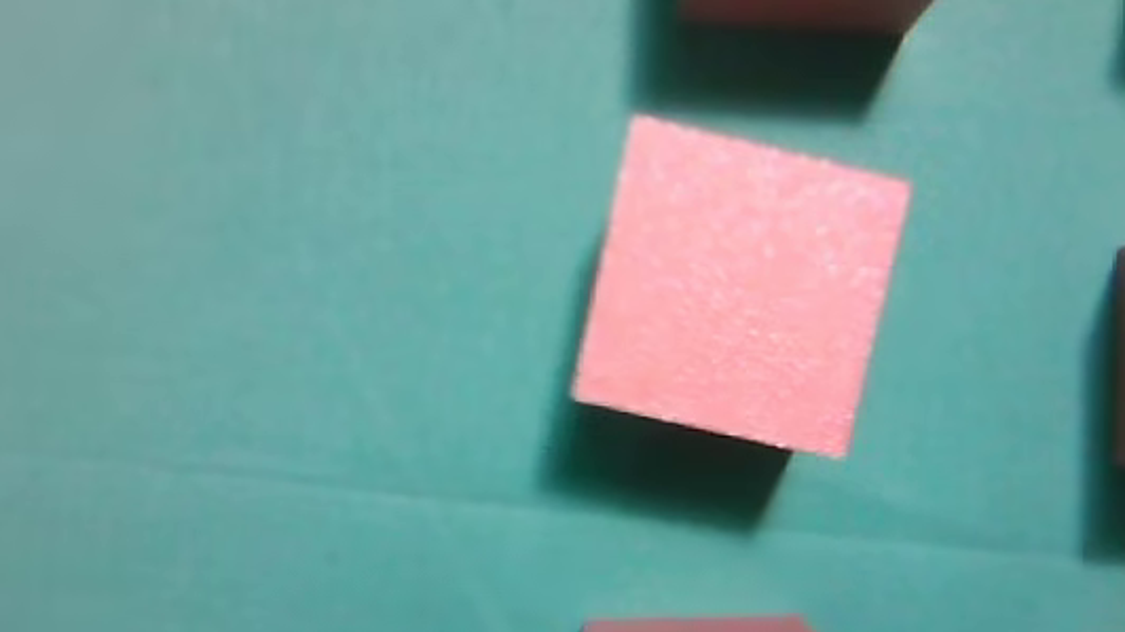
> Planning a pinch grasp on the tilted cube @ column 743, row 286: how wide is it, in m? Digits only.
0.030
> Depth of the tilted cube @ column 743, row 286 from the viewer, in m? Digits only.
0.111
